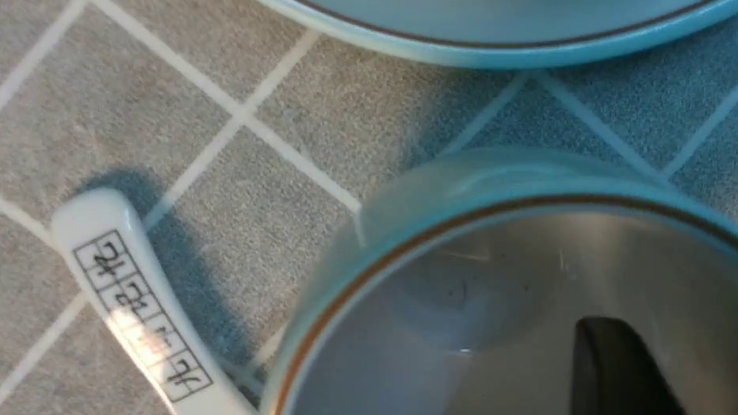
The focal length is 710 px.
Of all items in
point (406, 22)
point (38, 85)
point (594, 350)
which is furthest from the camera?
point (38, 85)

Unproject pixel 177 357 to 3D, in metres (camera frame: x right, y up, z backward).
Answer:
(-0.040, -0.031, -0.153)

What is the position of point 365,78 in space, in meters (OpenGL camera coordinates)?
(-0.001, 0.027, -0.146)

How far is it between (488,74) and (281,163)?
0.05 metres

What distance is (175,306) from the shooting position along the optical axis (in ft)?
0.49

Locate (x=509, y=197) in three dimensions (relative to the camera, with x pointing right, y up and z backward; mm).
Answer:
(15, 1, -77)

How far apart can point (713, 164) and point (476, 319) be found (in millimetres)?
61

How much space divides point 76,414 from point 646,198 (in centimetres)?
13.9

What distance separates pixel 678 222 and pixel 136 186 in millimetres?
111

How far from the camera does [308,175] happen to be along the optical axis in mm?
151

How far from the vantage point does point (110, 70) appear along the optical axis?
0.15 meters

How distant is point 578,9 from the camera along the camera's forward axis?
0.421 feet

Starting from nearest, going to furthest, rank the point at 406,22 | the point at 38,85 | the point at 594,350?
the point at 594,350
the point at 406,22
the point at 38,85

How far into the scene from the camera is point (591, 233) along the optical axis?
0.14 m

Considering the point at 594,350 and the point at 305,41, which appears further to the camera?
the point at 305,41

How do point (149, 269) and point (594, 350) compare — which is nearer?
point (594, 350)

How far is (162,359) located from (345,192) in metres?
0.05

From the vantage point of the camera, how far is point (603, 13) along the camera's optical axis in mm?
128

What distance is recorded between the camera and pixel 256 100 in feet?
0.48

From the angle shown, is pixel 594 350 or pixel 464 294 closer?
pixel 594 350

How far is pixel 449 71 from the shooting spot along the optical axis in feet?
0.47

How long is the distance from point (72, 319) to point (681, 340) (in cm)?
12.3

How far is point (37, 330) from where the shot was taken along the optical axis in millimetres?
160
